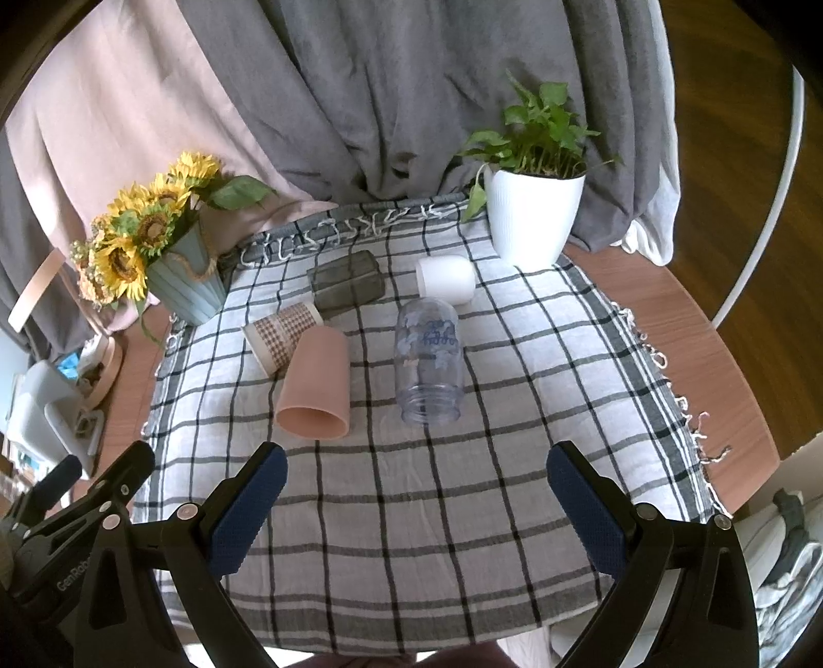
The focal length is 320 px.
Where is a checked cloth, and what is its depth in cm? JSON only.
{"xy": [401, 539], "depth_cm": 24.7}
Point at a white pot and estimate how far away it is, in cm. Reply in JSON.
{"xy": [533, 212], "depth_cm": 35.0}
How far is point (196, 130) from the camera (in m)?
0.31
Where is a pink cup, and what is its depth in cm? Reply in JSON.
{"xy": [312, 404], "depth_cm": 26.9}
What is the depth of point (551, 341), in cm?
35.5
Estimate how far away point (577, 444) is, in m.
0.28
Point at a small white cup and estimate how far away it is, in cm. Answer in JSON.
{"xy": [444, 277], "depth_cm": 36.0}
